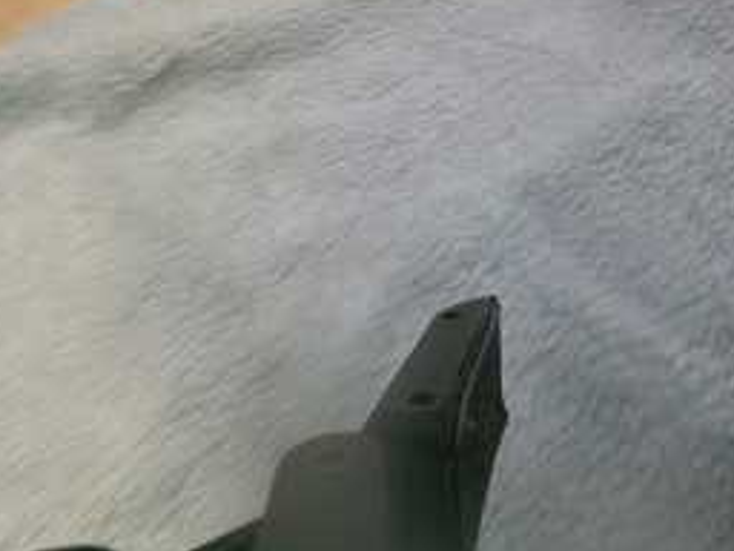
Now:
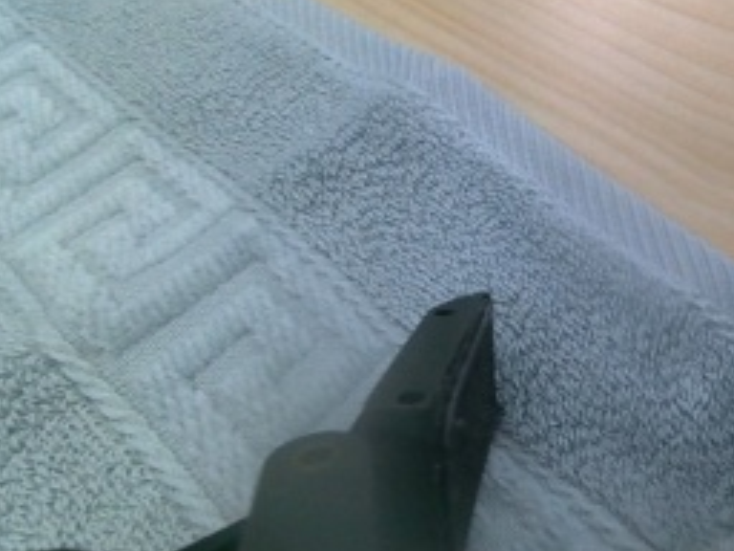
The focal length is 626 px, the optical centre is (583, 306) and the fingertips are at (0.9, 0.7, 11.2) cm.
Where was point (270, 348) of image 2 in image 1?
[571, 130]
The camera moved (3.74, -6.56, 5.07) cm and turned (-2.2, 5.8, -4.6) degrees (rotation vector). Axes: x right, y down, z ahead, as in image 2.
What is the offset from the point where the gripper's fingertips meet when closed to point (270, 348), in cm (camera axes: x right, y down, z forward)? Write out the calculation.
Match in image 1: (571, 130)
Lens distortion: small
With the camera's turn undone = (571, 130) rotated by (2.2, -5.8, 4.6) degrees = (522, 100)
Shift in x = 522 - 270 = 252 px
Pixels from centre = 522 - 583 = -61 px
Depth = (focal length × move right - pixels from centre × move ahead) / shift = (626 × 3.74 - (-61) × 5.07) / 252 = (2341.24 - (-309.27)) / 252 = 2650.51 / 252 = 10.5 cm
Right of the camera = (x - centre x) × depth / focal length = (270 - 583) × 10.5 / 626 = -5.2 cm
Down from the camera = (y - centre y) × depth / focal length = (348 - 306) × 10.5 / 626 = 0.7 cm
From the fingertips = (right, down, depth) - fingertips = (-5.2, 0.7, 10.5) - (0.9, 0.7, 11.2) = (-6.1, 0.0, -0.7) cm
If I closed now, would that point be between the fingertips? no
